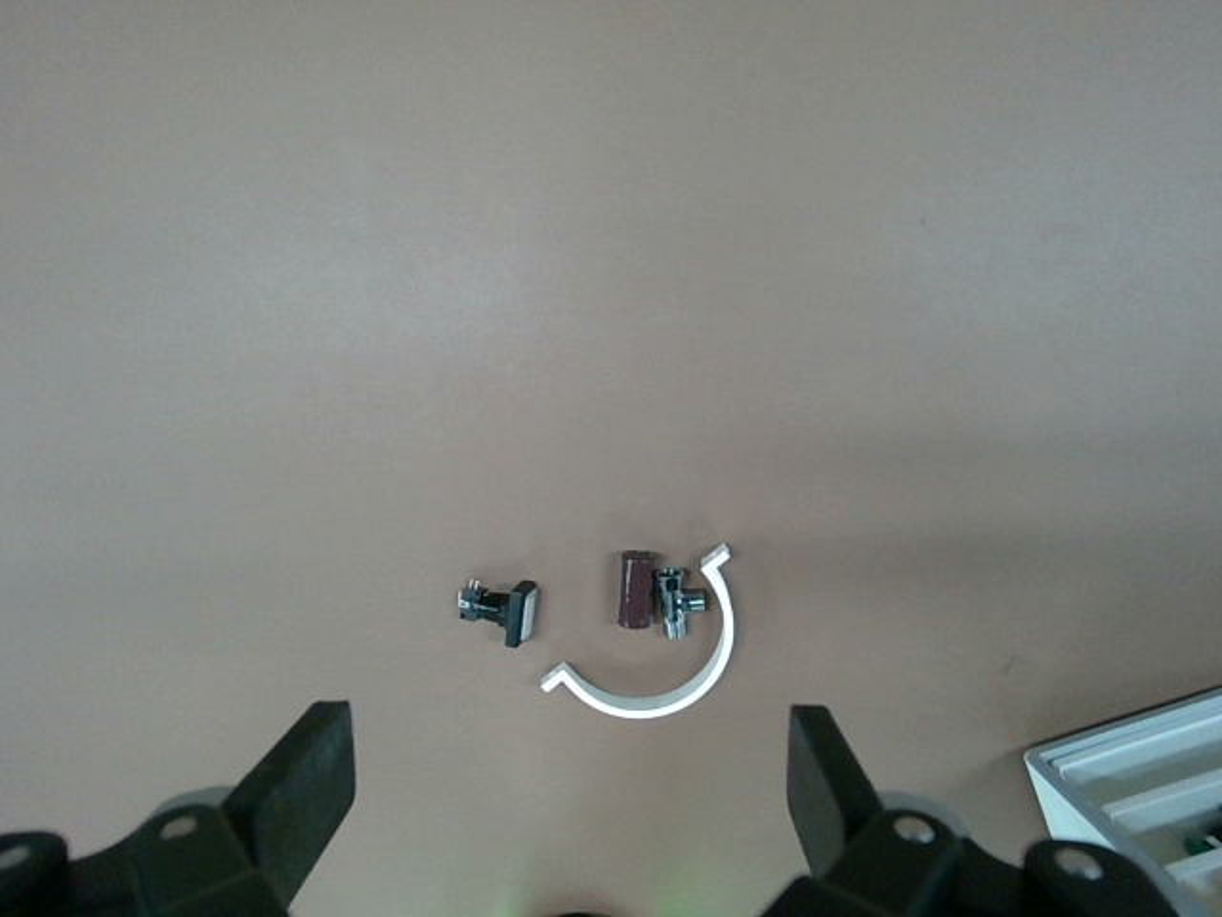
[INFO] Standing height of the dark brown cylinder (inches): 1.0
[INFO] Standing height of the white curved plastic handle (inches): 0.9
